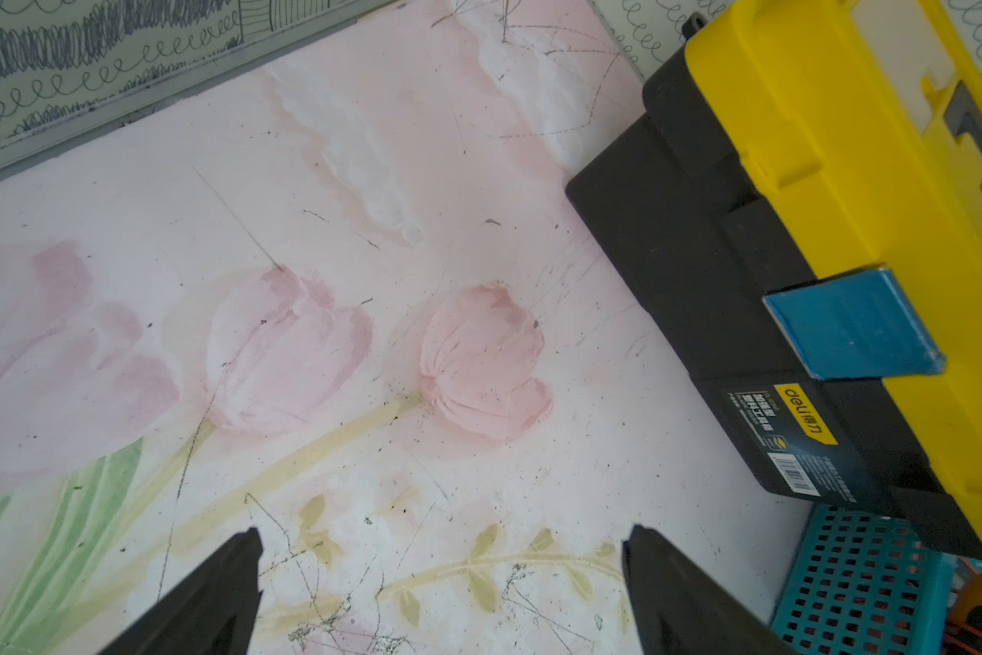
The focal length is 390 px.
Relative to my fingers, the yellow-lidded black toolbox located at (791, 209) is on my right.
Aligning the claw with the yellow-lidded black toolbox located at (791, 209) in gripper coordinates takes 18.9 centimetres right and 5.0 centimetres up.
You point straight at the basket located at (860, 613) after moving 30.9 centimetres right and 21.5 centimetres down.
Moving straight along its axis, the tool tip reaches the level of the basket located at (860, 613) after 10.6 centimetres.
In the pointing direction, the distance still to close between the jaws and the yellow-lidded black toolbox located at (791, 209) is 15.5 centimetres.
